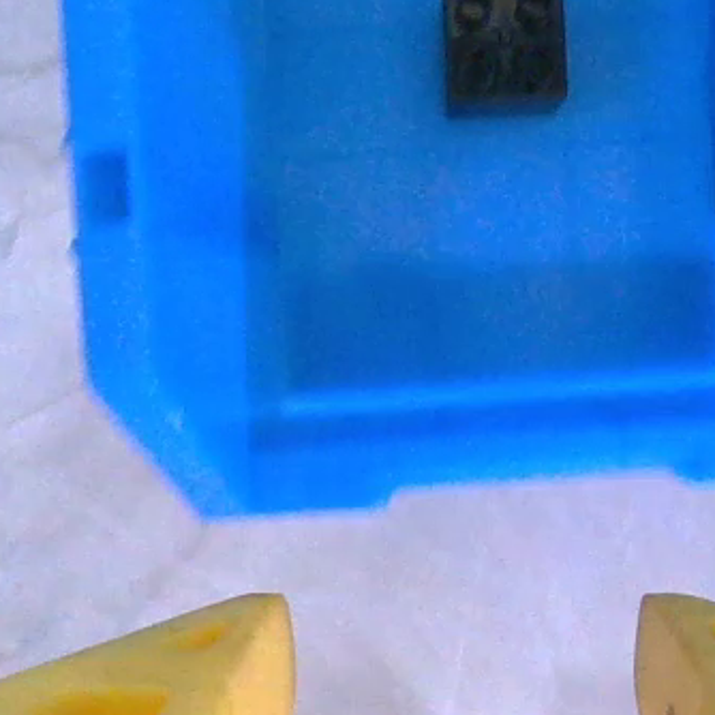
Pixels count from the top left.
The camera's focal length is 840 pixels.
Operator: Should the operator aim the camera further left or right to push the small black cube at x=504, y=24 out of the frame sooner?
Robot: left
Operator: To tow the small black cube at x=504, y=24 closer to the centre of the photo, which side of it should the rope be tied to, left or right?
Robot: left
